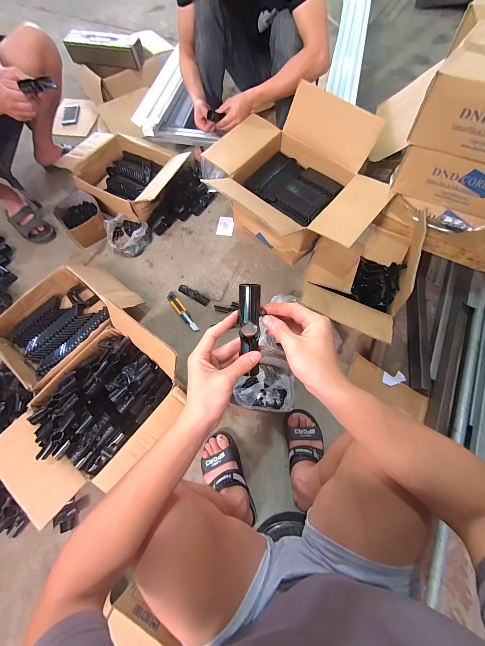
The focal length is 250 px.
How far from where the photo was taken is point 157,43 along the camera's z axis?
51.68 inches

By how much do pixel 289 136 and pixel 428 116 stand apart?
42.6 cm

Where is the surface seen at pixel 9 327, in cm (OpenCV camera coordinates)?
(-76.2, 1.3, 83.3)

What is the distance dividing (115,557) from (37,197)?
146.4cm

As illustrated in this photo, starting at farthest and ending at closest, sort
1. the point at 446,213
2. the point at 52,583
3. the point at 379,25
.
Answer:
the point at 379,25 → the point at 446,213 → the point at 52,583

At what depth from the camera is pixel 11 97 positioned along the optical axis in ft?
2.589

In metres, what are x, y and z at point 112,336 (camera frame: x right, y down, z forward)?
(-0.408, 0.043, 0.796)

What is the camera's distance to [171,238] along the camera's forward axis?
1.062 metres

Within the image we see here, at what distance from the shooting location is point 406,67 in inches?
51.69

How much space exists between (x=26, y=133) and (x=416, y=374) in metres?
1.878

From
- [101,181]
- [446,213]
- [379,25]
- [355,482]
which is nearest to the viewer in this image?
[355,482]

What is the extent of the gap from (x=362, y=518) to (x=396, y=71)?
1.961 meters

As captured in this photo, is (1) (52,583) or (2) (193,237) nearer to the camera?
(1) (52,583)

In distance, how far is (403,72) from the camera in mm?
1303

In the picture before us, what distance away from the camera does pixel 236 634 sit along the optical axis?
37.8 centimetres

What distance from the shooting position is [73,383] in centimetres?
71.6

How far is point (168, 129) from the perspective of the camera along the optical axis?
1.088m

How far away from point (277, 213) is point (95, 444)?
2.570 ft

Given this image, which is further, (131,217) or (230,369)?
(131,217)

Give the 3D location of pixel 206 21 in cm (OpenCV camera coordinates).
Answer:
(-11.9, -98.5, 83.0)

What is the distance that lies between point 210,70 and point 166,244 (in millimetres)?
651

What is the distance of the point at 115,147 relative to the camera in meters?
1.126
